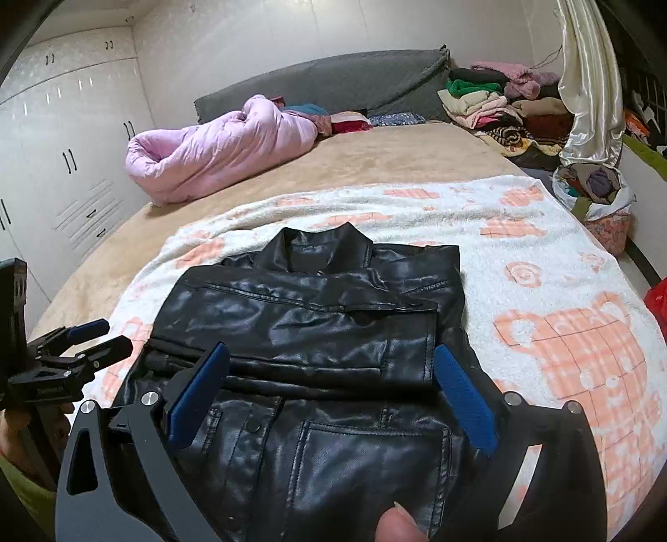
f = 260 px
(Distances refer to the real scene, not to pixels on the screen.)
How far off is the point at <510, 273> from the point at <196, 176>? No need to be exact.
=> approximately 1111 mm
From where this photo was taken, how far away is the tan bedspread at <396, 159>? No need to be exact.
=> approximately 841 mm
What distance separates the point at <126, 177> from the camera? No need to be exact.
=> approximately 1788 mm
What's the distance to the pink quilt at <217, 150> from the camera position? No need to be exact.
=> approximately 869 mm
